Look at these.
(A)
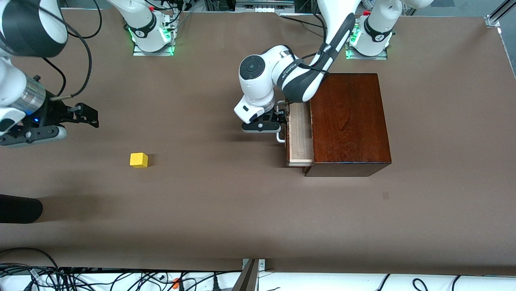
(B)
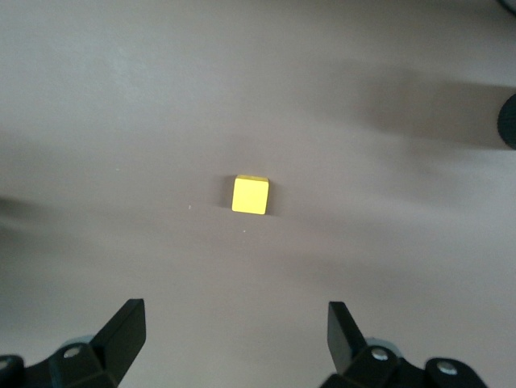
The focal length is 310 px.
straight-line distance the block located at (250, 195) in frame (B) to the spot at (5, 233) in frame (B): 425mm
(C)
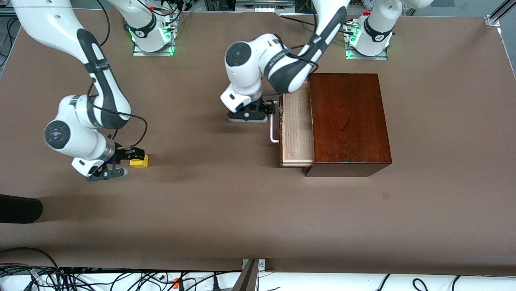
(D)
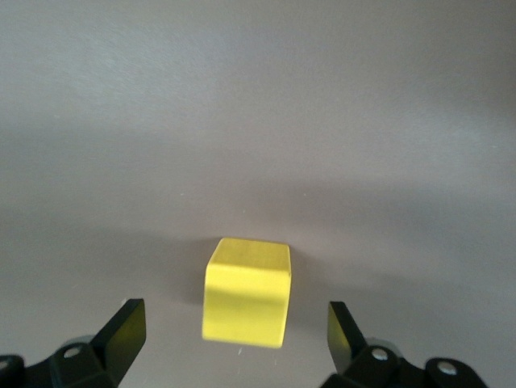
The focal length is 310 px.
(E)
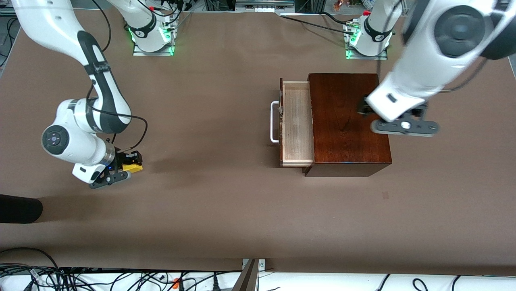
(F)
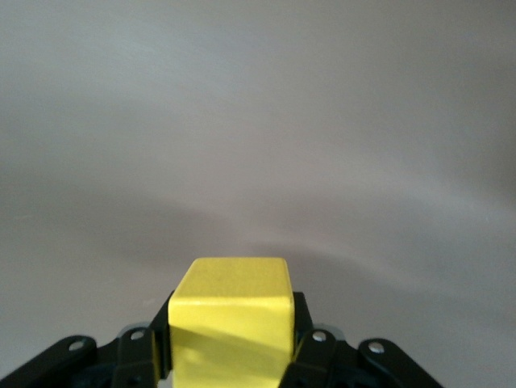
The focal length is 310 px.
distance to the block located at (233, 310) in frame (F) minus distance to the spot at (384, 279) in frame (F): -144mm
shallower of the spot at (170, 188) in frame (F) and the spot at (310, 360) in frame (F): The spot at (310, 360) in frame (F)
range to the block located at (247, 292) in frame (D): 179mm
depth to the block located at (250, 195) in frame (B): 458mm
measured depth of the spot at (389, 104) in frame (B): 482mm
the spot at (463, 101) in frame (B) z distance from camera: 482mm
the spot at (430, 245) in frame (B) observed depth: 524mm
